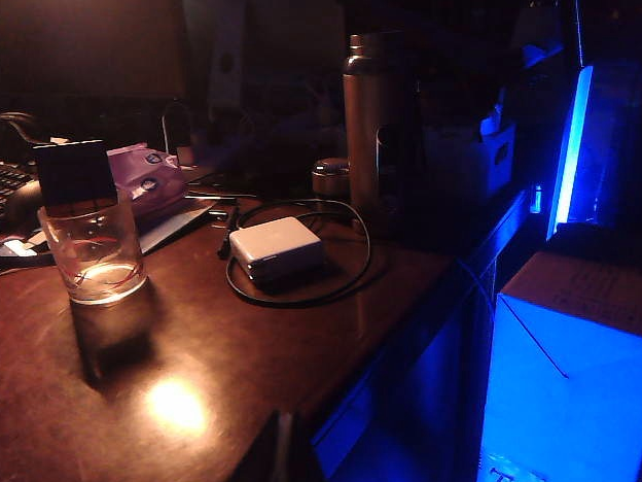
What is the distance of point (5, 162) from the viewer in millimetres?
879

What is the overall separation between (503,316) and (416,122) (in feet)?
0.757

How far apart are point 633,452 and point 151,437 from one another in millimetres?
332

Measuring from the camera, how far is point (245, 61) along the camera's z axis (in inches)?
51.39

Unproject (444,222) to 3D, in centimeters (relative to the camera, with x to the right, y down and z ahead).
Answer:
(14.8, -2.2, 55.7)

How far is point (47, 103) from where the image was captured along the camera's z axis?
3.231ft

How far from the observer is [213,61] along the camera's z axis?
1313mm

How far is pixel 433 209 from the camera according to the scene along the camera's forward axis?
1.955 feet

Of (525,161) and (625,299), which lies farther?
(525,161)

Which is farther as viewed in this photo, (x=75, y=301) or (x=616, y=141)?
(x=616, y=141)

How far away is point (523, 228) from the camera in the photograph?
0.723 meters

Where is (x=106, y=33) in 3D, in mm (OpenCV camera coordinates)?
(-349, -338, 768)

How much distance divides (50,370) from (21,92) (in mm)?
887

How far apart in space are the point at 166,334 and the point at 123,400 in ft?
0.249

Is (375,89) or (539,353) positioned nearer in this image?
(539,353)

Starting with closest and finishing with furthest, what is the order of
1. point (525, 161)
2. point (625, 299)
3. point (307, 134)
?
point (625, 299), point (525, 161), point (307, 134)

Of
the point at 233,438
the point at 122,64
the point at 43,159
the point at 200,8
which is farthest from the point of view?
the point at 200,8

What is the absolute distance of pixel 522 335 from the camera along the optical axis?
0.357 m

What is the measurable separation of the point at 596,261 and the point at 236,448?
319 millimetres

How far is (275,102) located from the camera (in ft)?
4.304

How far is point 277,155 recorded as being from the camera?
2.608 ft

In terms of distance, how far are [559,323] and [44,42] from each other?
98.9 cm

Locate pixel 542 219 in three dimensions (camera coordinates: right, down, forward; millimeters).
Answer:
(338, -32, 712)
